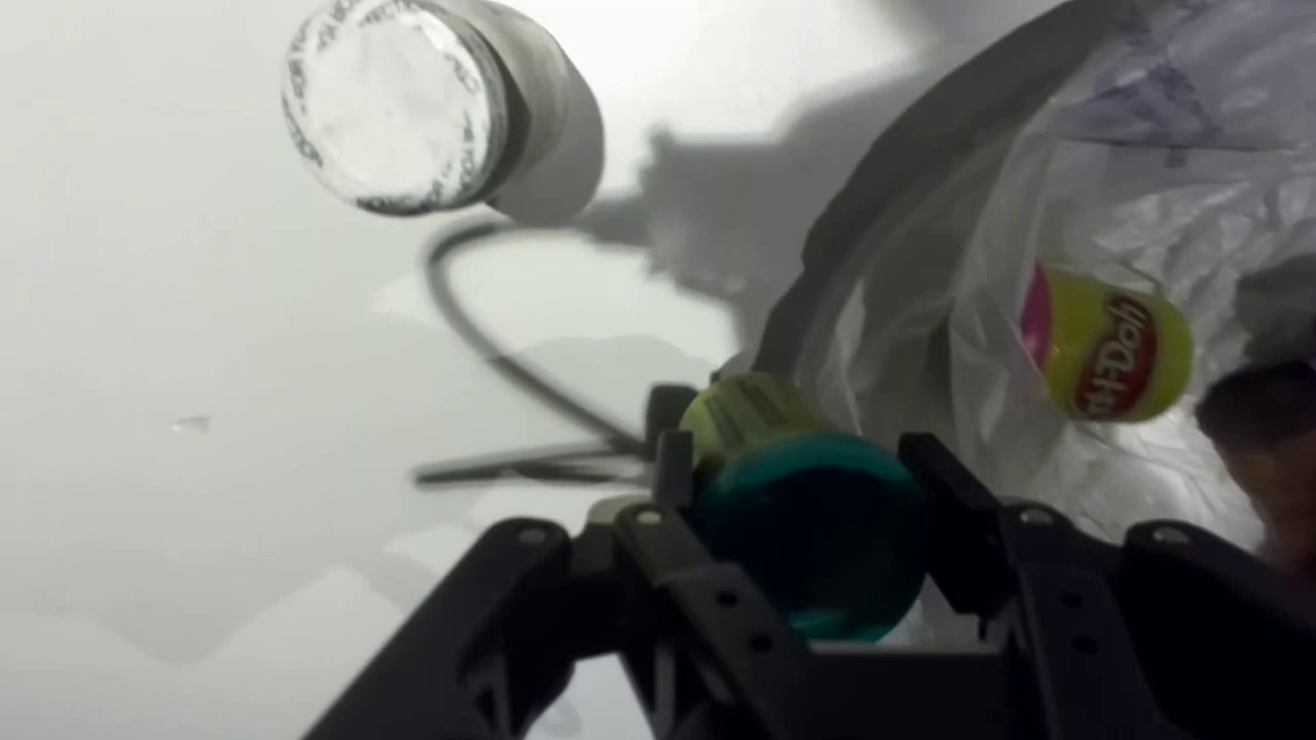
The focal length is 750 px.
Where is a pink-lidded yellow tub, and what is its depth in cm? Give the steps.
Pixel: (1115, 344)
Edges: (1086, 420), (1120, 288)
Size in the image = √((1120 - 1086)² + (420 - 288)²) = 136 px
Real size ≈ 3.7 cm
Distance from the camera = focal length × real size / size in the image = 750 × 3.7 / 136 = 20.4 cm
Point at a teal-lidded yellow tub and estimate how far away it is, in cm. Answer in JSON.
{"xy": [811, 514], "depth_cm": 14.0}
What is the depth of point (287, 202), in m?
0.234
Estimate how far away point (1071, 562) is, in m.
0.110
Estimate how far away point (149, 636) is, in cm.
31.2
